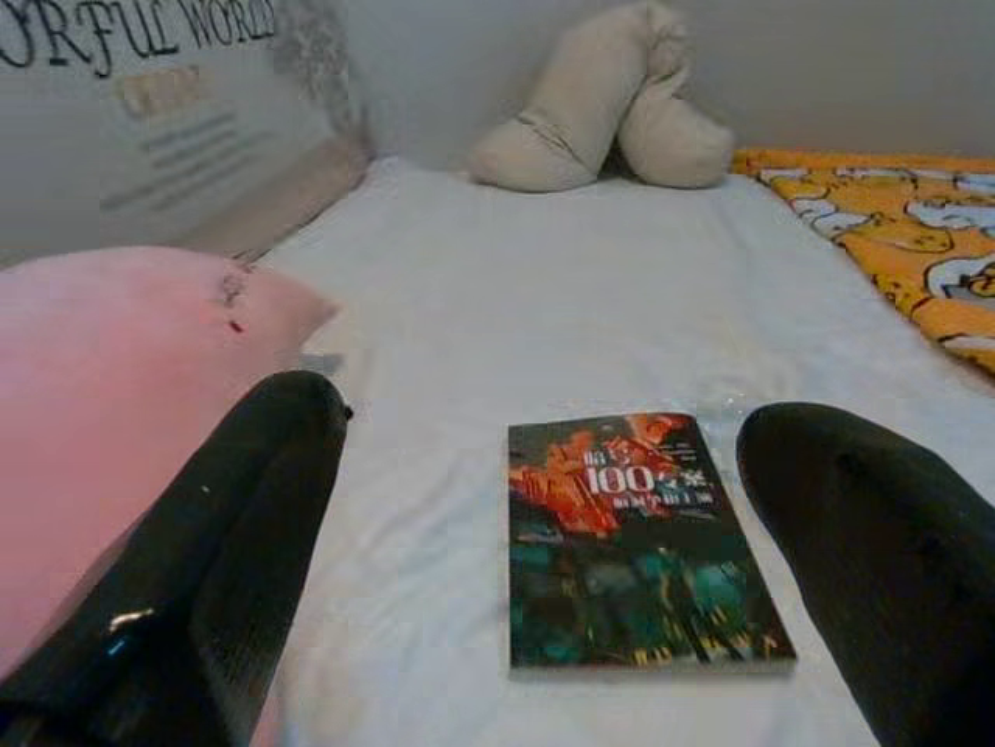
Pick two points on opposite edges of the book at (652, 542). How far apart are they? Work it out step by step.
Real size ≈ 14.6 cm
Opposite edges: (509, 544), (747, 542)
Size in the image = √((747 − 509)² + (544 − 542)²) = 238 px
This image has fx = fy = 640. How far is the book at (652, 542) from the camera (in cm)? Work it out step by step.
Distance = focal length × real size / size in the image = 640 × 14.6 / 238 = 39.3 cm
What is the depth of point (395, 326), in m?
0.697
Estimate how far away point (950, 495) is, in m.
0.068
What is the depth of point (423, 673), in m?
0.334
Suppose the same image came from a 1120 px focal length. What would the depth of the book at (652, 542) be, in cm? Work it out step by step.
Distance = focal length × real size / size in the image = 1120 × 14.6 / 238 = 68.7 cm
